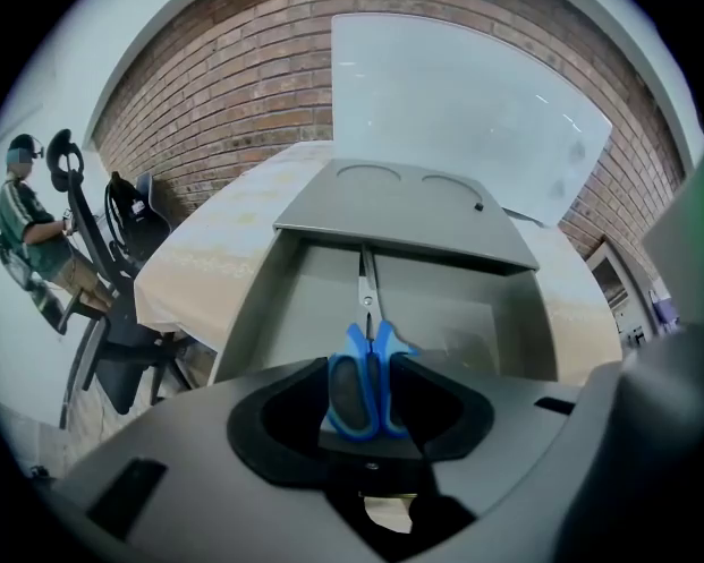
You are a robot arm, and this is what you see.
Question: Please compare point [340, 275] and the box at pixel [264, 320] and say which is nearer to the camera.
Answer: the box at pixel [264, 320]

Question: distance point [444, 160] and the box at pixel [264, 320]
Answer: 12.5 in

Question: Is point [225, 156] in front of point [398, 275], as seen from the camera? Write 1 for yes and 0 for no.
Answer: 0

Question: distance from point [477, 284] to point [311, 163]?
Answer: 16.9 in

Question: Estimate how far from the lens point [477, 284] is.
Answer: 5.8 in

